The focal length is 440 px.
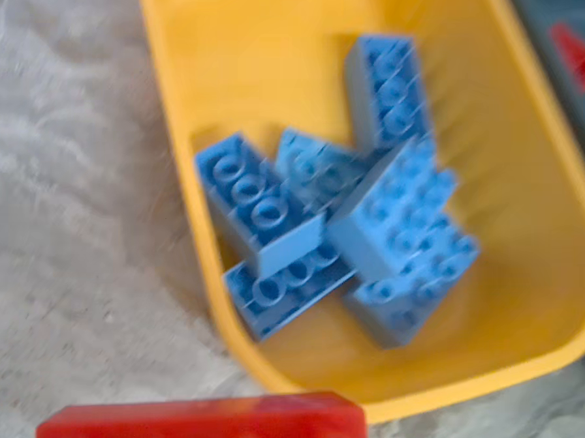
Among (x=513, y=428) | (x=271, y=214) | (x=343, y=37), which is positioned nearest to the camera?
(x=271, y=214)

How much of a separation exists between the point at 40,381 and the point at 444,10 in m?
0.26

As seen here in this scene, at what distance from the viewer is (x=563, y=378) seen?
25.5cm

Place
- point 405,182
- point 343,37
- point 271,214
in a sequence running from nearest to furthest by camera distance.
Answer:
point 271,214
point 405,182
point 343,37

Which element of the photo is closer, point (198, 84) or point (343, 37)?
point (198, 84)

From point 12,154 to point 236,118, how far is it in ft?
0.38

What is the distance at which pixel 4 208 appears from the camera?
0.622 feet

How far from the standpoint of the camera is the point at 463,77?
247 millimetres

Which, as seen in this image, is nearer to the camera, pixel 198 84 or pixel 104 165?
pixel 104 165

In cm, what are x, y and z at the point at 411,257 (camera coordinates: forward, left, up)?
(21.6, -5.2, -1.8)

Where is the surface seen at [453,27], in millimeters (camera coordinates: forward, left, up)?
(249, -77, 89)

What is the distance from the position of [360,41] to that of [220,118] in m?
0.08

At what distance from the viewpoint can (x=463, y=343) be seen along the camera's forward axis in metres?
0.22

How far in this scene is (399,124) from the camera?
0.25 metres

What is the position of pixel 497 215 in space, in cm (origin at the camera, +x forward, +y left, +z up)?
(23.7, -9.5, 0.0)

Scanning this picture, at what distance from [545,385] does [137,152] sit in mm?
238

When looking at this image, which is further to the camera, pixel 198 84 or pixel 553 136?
pixel 198 84

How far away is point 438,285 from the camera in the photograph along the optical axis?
22.2 centimetres

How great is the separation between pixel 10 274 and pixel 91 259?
0.121 ft

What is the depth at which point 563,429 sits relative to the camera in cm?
24.5

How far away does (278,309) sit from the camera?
0.19m

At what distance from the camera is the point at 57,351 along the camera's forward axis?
17.7 centimetres

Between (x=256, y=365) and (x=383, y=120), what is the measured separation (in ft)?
0.49
